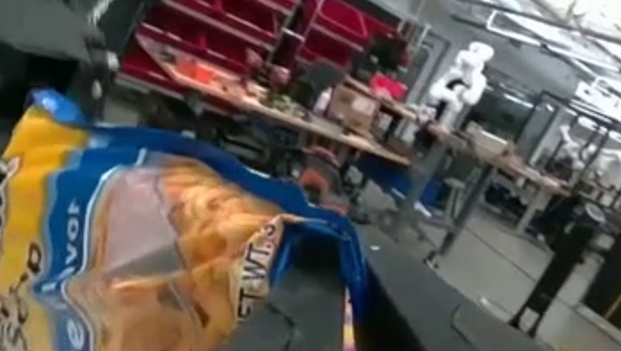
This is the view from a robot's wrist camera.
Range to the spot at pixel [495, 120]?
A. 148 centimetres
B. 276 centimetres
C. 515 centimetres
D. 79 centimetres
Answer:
C
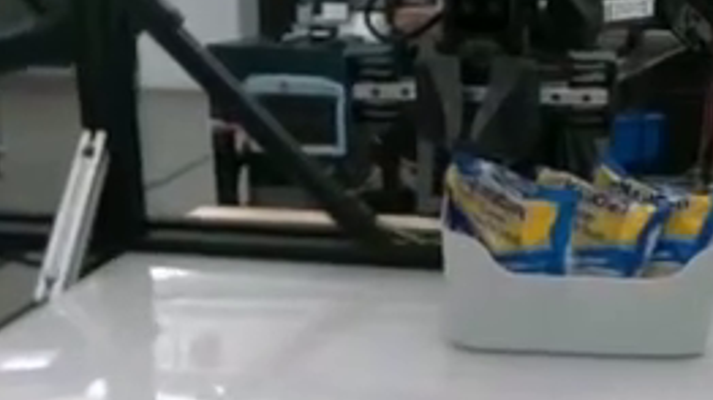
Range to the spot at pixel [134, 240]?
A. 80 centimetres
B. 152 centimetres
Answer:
A
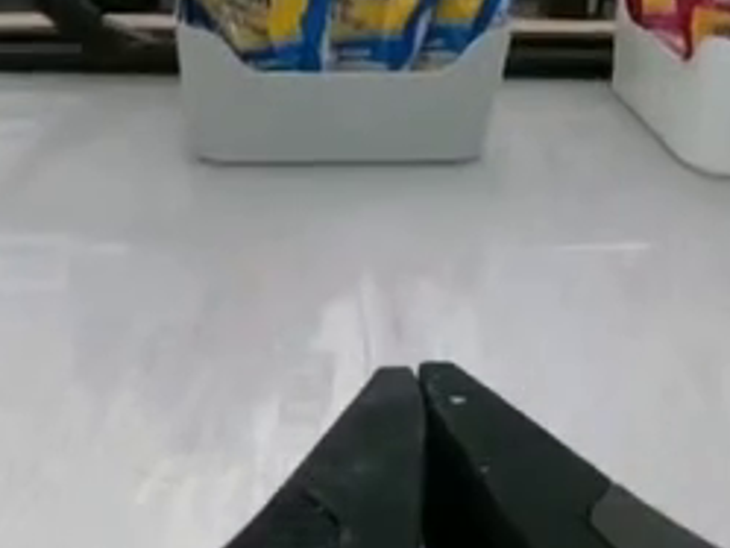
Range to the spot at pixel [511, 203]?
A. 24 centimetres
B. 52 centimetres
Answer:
B
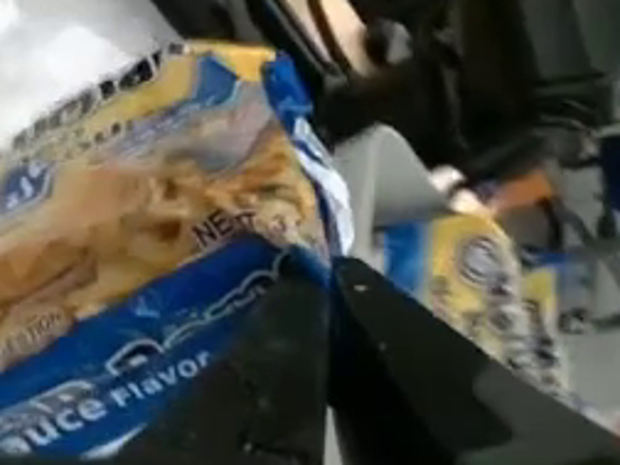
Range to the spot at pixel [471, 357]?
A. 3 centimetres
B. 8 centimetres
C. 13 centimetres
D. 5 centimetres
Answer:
B
